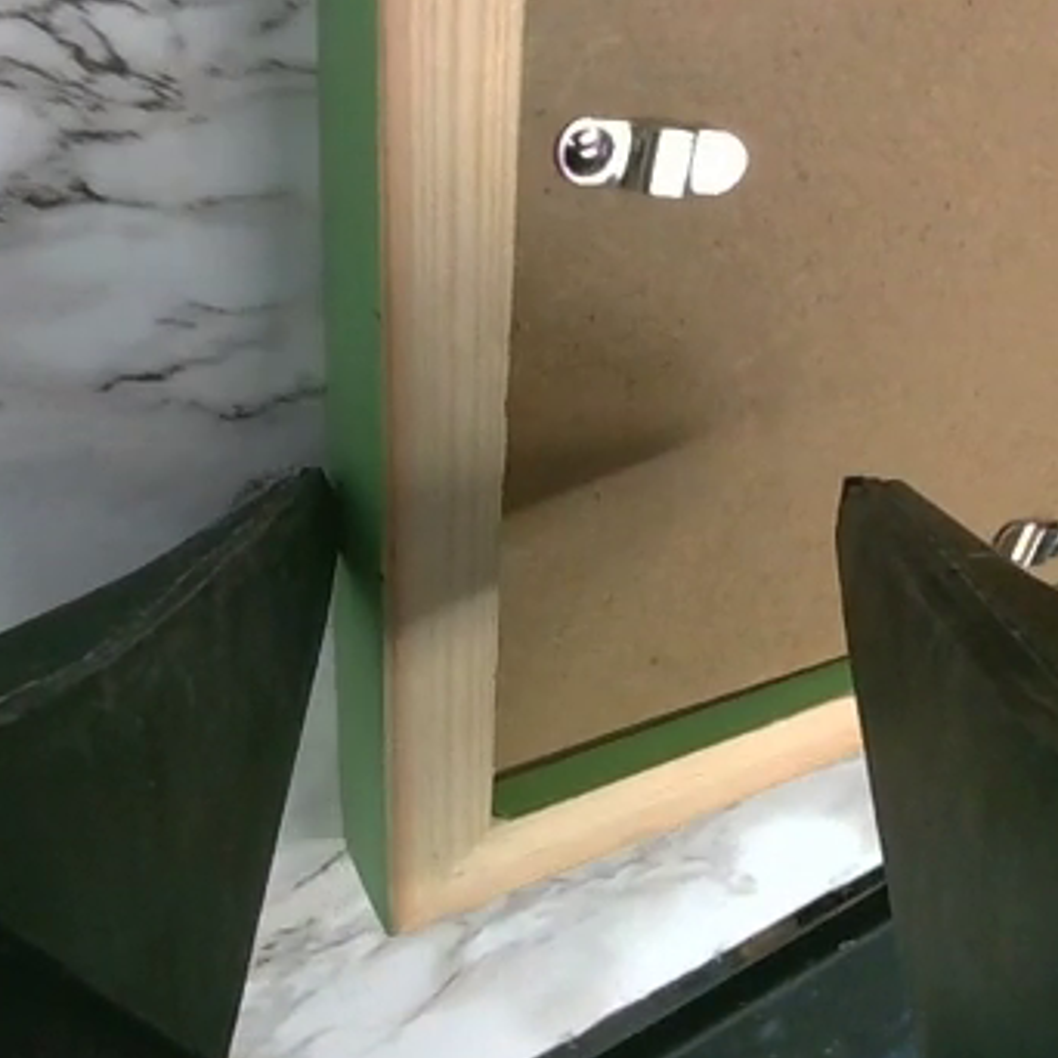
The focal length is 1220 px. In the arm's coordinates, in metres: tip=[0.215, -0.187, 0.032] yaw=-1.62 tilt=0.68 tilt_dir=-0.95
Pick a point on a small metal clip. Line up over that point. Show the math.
Small metal clip: at (663, 159)
Going straight down, the gripper lands at: (545, 462)
Gap right in the image ≈ 0.018 m
Gap up in the image ≈ 0.039 m
Image right, in the arm's axes = (cos(yaw), sin(yaw)) = (cos(-1.62), sin(-1.62)) = (-0.049, -0.999)
Image up, in the arm's axes = (-sin(yaw), cos(yaw)) = (0.999, -0.049)
Move = gap right × image right + gap up × image up = 0.018 × (-0.049, -0.999) + 0.039 × (0.999, -0.049) = (0.038, -0.020) m
Goal = tip + move = (0.215, -0.187) + (0.038, -0.020) = (0.253, -0.207) m
Length of the move = √(0.038² + (-0.020)²) = 0.043 m
Lined up before moving (within 0.02 m)? 0.043 ≥ 0.02, so no
